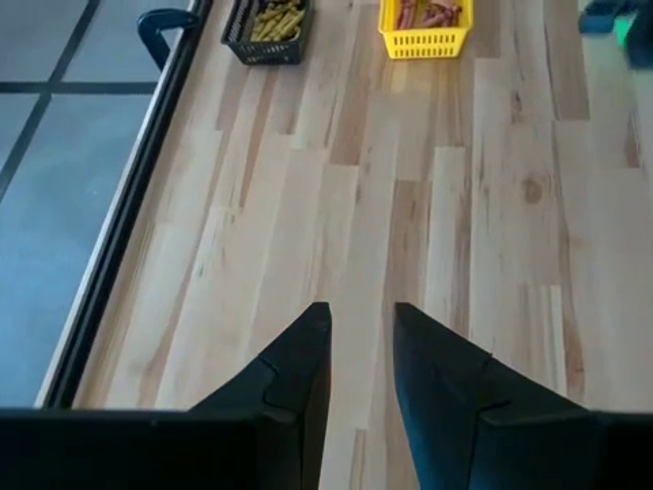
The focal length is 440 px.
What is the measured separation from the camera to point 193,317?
48.9 cm

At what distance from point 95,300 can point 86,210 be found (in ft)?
4.430

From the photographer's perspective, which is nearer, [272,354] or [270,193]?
[272,354]

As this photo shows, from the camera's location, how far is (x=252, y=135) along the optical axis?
1.917 ft

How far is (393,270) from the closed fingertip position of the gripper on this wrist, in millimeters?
371

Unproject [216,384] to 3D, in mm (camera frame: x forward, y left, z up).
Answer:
(454, 113, -144)

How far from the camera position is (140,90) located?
1.904 meters

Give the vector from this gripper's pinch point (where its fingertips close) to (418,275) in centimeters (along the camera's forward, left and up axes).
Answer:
(35.9, -8.8, -1.2)

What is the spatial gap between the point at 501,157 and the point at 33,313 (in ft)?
5.335

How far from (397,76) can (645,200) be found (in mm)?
324

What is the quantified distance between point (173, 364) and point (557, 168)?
1.559 ft

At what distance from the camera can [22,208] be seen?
1734 mm

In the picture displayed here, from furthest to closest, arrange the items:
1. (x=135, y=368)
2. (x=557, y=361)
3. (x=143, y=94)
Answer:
(x=143, y=94) → (x=135, y=368) → (x=557, y=361)

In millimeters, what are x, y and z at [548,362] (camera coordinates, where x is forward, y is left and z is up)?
(412, -209, -111)

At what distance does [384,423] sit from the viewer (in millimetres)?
413

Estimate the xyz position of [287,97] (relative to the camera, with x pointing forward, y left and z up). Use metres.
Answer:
(0.602, 0.053, 0.201)

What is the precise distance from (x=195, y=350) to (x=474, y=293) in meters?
0.300

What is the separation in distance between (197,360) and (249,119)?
0.322 metres

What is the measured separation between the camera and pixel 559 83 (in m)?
0.541

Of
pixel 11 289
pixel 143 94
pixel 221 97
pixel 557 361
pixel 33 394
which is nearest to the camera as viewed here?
pixel 557 361

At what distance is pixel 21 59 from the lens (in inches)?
84.48

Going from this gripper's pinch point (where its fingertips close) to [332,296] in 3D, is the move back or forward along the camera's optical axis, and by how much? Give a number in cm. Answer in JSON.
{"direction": "forward", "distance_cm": 36.5}

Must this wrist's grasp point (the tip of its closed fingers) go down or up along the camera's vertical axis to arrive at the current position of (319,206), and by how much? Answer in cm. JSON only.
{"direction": "up", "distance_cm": 6.6}

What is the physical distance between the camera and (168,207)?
0.557 m

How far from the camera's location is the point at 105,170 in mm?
1741

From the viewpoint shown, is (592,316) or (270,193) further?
(270,193)

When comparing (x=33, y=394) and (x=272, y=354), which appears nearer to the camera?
(x=272, y=354)
